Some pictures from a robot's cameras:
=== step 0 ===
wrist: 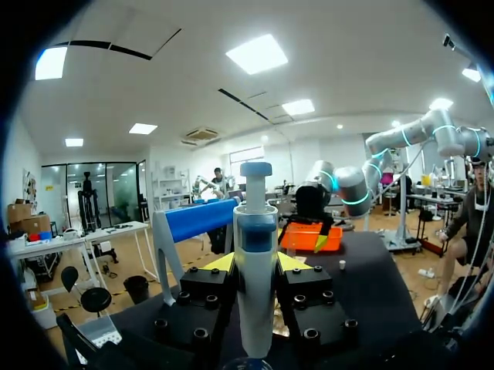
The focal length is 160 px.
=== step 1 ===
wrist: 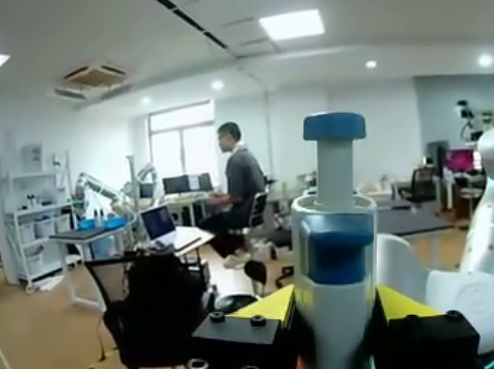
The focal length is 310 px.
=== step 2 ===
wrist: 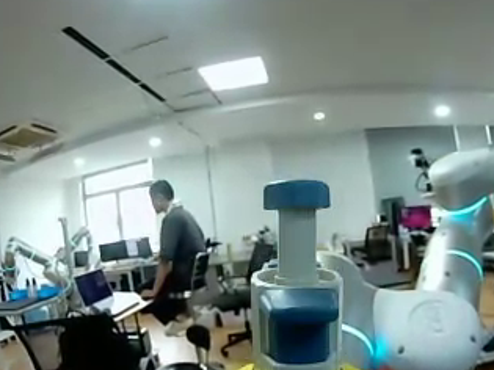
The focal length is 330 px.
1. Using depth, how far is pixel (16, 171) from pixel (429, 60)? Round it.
approximately 570 centimeters
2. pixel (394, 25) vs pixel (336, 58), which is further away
pixel (336, 58)
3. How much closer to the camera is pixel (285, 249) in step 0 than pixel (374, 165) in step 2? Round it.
454 centimeters
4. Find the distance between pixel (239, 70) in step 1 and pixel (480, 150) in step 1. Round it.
approximately 398 centimeters
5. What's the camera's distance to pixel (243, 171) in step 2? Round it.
approximately 542 centimeters
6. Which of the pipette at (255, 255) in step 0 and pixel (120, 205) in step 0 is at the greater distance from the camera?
pixel (120, 205) in step 0
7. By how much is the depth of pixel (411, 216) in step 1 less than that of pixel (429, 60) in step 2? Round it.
95 centimeters
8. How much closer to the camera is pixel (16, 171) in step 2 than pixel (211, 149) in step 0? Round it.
133 centimeters
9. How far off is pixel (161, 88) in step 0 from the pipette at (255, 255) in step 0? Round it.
approximately 278 centimeters
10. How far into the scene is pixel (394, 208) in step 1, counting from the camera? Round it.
approximately 231 centimeters
